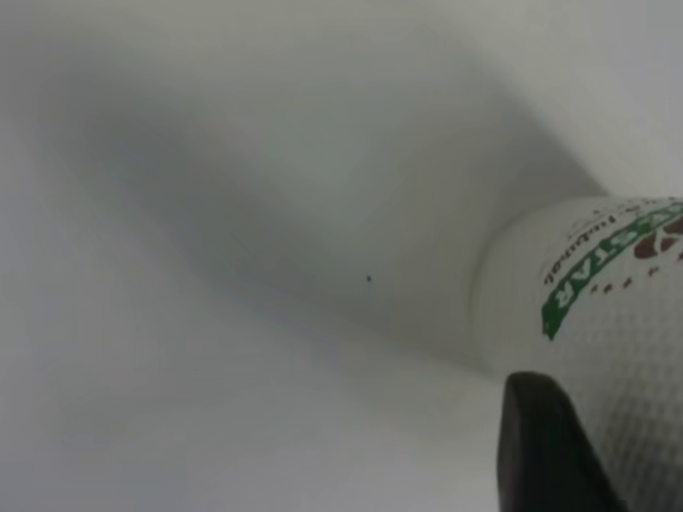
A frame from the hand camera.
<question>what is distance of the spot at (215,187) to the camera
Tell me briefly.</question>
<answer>The camera is 8.3 inches from the spot at (215,187).</answer>
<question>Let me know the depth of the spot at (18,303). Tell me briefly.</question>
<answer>About 8.2 inches.</answer>
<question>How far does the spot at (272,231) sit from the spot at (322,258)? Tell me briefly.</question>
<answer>Close to 0.7 inches.</answer>
